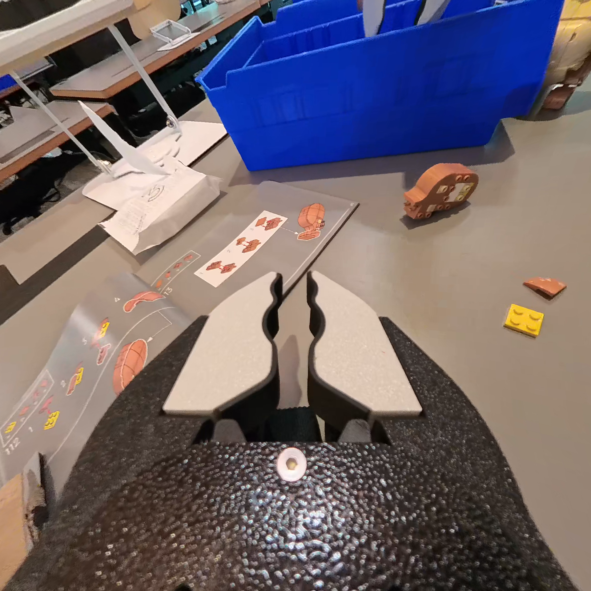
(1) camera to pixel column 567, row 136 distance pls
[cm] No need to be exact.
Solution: 23 centimetres
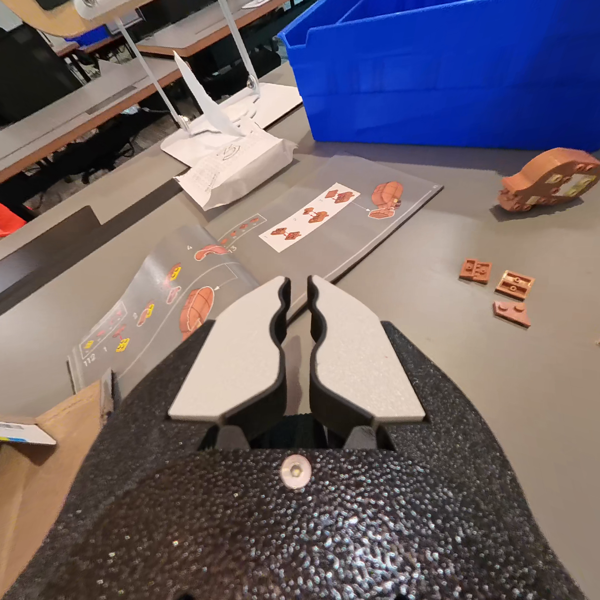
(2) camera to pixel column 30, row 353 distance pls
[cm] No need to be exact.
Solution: 24 centimetres
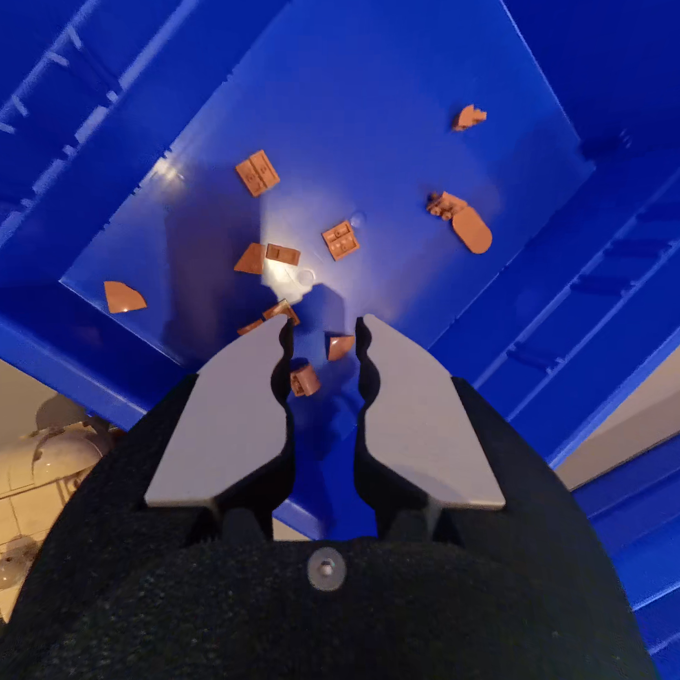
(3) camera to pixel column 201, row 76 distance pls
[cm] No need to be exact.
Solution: 14 centimetres
